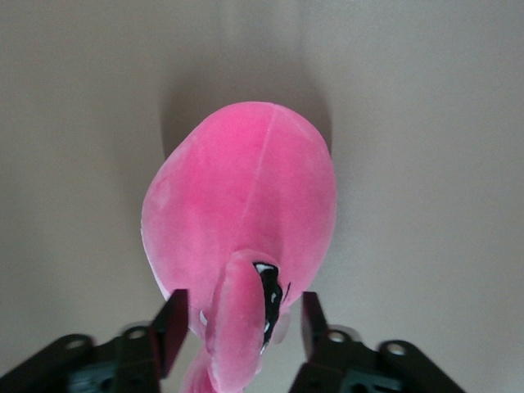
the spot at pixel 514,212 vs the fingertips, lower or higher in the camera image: higher
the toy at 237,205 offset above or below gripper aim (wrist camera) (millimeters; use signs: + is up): +58
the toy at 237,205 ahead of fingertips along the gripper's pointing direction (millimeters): 21
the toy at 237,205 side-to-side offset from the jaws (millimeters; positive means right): -5
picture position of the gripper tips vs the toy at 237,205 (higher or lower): lower
